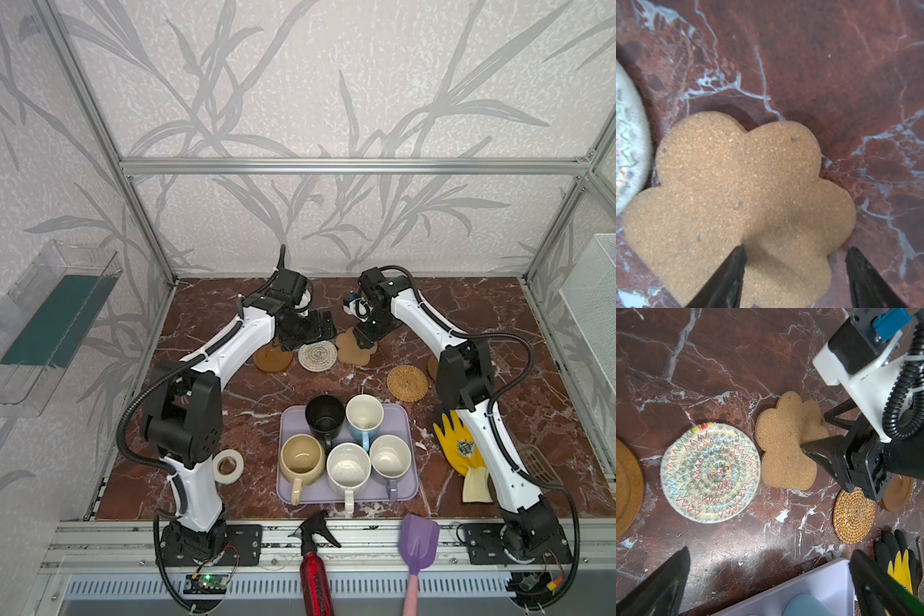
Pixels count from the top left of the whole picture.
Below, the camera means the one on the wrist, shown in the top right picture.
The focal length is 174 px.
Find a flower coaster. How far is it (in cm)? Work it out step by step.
Position in the image: (740, 187)
Endpoints: (628, 205), (855, 214)
Apparent size = √((855 - 628)² + (214 - 205)²) = 227 px
Actual size ≈ 12.2 cm
Depth = focal length · actual size / apparent size = 174 · 12.2 / 227 = 9.4 cm
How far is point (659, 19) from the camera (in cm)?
8.2
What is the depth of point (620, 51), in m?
0.086
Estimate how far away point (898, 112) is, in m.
0.084
